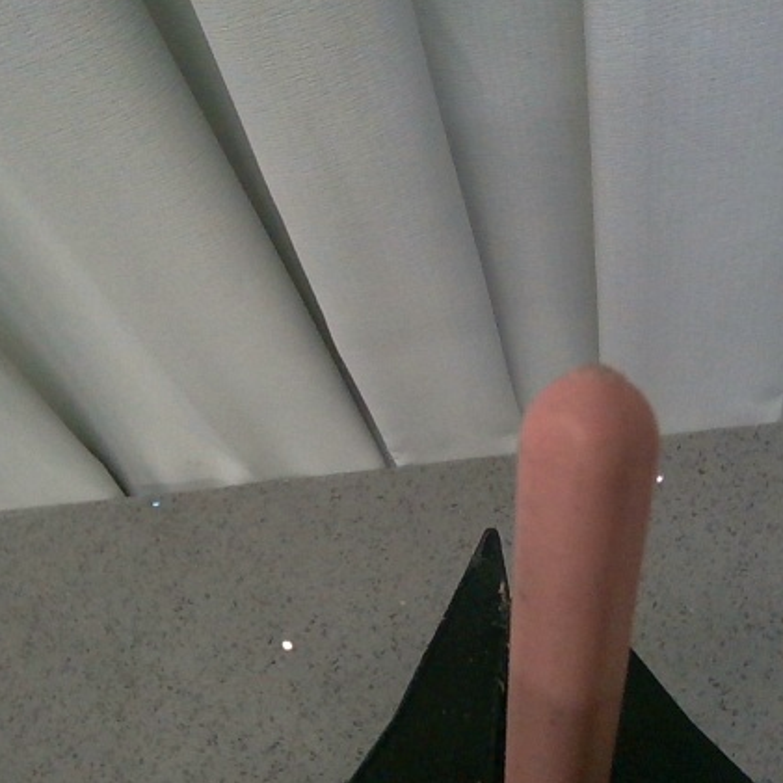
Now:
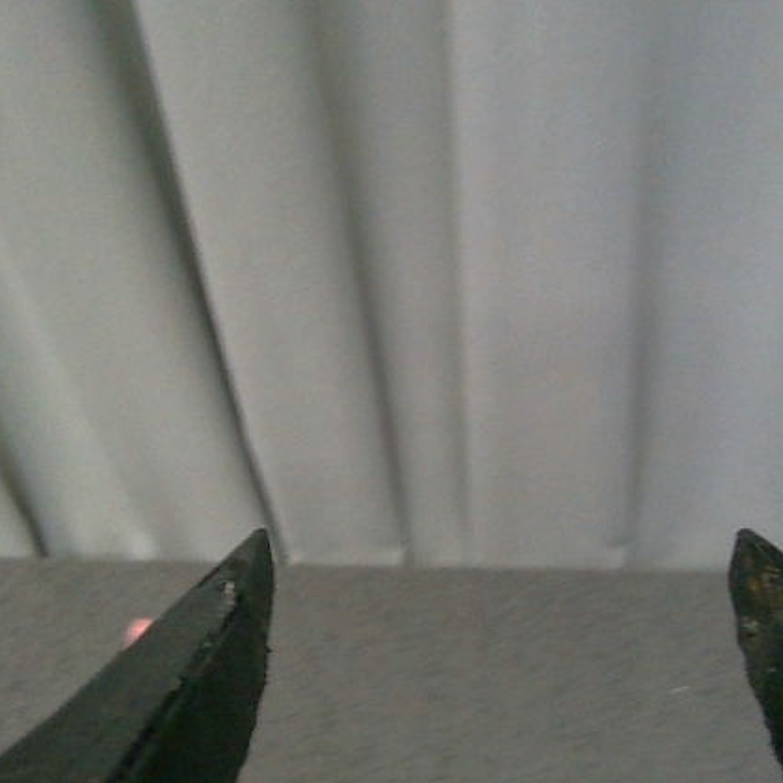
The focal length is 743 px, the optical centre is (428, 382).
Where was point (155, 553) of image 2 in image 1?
[246, 475]
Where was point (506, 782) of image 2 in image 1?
[702, 682]
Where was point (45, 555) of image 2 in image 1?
[129, 494]
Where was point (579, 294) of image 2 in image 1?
[751, 99]
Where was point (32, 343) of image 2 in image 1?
[60, 274]
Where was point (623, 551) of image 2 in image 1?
[781, 401]
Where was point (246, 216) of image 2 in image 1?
[300, 66]
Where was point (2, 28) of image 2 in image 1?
out of view
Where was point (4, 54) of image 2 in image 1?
out of view
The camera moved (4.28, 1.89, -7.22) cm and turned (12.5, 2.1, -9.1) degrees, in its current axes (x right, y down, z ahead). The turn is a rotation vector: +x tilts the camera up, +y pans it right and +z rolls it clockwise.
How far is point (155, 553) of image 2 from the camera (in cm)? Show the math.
Match in image 1: (246, 475)
Lens distortion: small
Corrected for the turn = (246, 475) rotated by (-12.5, -2.1, 9.1) degrees = (181, 613)
Shift in y = 613 - 553 = 60 px
Pixels from centre = 613 - 382 = 231 px
Depth = (focal length * move down - pixels from centre * move ahead) / shift = (743 * 1.89 - 231 * (-7.22)) / 60 = (1404.27 - (-1667.82)) / 60 = 3072.09 / 60 = 51.2 cm
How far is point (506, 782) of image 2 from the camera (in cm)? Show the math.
Match in image 1: (702, 682)
Lens distortion: small
Corrected for the turn = (702, 682) rotated by (-12.5, -2.1, 9.1) degrees = (635, 931)
Shift in y = 931 - 782 = 149 px
Pixels from centre = 931 - 382 = 549 px
Depth = (focal length * move down - pixels from centre * move ahead) / shift = (743 * 1.89 - 549 * (-7.22)) / 149 = (1404.27 - (-3963.78)) / 149 = 5368.05 / 149 = 36.0 cm
